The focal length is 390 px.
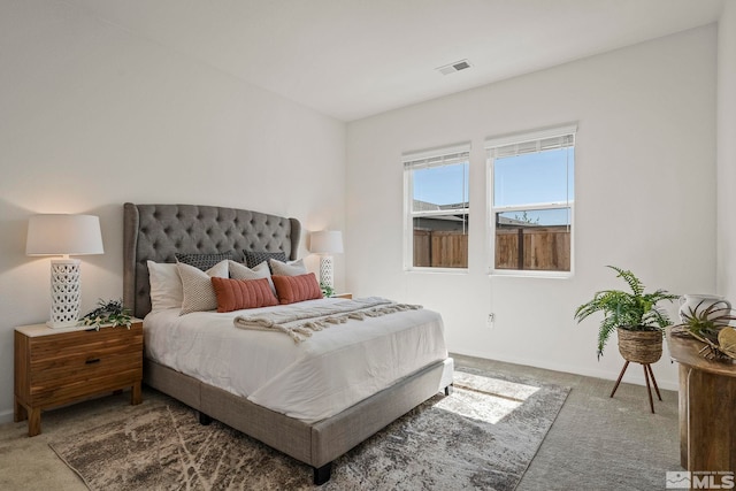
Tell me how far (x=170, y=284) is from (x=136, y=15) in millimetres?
2073

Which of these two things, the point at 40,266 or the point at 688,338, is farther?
the point at 40,266

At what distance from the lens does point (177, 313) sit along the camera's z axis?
115 inches

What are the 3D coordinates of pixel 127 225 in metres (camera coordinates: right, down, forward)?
(-1.92, -0.16, 3.11)

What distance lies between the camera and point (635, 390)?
3150mm

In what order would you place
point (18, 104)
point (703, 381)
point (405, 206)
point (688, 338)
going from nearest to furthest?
point (703, 381), point (688, 338), point (18, 104), point (405, 206)

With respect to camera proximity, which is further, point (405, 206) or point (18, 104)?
point (405, 206)

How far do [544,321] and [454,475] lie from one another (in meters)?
2.25

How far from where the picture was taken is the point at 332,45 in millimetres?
3334

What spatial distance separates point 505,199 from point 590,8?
177 cm

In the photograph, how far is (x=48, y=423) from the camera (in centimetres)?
254

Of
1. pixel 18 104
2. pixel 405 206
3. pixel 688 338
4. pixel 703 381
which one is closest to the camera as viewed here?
pixel 703 381

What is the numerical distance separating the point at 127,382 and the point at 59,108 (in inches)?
80.0

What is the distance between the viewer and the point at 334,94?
14.5ft

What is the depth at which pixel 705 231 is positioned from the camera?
302cm

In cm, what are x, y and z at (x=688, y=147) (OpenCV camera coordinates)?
(255, -78, 309)

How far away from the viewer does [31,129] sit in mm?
2699

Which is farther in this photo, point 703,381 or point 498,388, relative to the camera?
point 498,388

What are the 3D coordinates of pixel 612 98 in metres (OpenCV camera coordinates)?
(2.14, -1.29, 3.41)

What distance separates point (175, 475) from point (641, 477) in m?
2.33

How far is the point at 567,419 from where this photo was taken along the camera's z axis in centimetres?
262

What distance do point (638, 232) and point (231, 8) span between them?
3.69m

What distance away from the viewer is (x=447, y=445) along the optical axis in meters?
2.26
